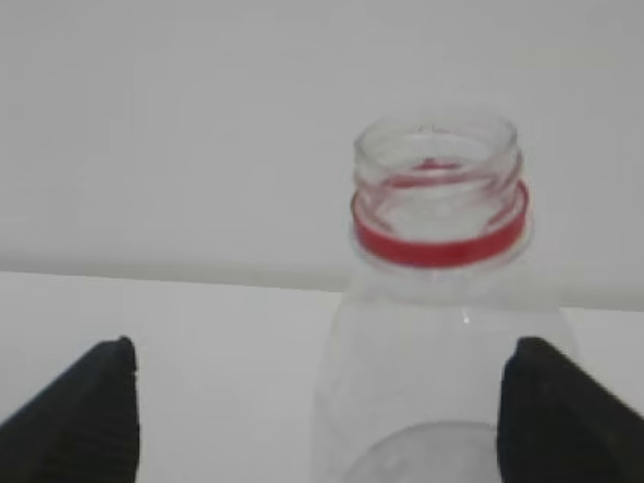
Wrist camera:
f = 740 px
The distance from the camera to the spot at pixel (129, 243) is 51.7cm.
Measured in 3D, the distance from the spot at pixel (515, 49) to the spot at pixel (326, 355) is 19.6cm.
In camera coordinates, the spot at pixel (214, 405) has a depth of 40.5cm.
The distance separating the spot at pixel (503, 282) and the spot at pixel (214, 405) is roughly 18.9cm.
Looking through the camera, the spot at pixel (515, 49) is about 38.0cm away.
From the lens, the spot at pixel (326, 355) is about 42.6cm away.
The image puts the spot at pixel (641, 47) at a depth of 36.5cm.
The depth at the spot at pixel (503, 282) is 45.9cm.
